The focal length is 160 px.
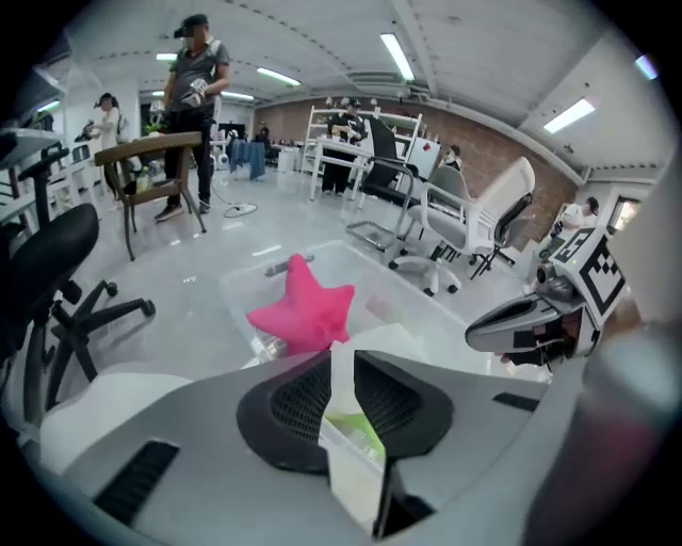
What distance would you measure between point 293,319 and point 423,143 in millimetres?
4367

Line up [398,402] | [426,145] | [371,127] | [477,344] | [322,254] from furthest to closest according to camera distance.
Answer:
[426,145]
[371,127]
[322,254]
[477,344]
[398,402]

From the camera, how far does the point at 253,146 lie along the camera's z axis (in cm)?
243.3

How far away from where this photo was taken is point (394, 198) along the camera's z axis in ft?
3.75

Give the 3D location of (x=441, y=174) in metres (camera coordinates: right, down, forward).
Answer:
(0.770, -0.804, 1.106)

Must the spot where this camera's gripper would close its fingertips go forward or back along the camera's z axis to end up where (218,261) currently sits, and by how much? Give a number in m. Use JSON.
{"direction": "forward", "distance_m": 0.693}

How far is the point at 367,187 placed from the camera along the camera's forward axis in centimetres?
123.1

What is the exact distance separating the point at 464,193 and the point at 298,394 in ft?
4.96

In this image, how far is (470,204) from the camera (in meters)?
0.63

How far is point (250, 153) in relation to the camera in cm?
249.9

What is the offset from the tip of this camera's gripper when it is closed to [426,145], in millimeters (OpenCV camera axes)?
(1766, -2910, 2783)

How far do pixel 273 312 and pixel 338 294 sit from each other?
0.667 ft

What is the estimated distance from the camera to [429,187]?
31.34 inches

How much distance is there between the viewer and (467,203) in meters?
0.63

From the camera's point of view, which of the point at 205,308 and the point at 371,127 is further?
the point at 371,127

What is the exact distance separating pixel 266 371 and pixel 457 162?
3646 millimetres

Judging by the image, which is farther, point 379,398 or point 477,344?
point 477,344

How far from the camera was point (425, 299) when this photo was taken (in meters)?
0.48

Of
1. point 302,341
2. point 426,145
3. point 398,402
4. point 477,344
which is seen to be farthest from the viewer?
point 426,145

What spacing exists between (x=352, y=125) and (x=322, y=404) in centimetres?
333.8

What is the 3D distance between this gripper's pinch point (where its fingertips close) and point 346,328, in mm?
559

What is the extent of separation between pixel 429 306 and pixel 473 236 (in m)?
0.49

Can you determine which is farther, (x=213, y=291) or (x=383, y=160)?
(x=383, y=160)

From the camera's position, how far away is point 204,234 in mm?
982

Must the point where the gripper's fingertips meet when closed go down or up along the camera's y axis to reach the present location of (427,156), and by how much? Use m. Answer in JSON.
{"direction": "up", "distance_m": 2.662}

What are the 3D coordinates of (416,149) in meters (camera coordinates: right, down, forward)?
(1.568, -2.823, 3.054)

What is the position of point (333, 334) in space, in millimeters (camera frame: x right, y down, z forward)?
(-44, 181, 449)
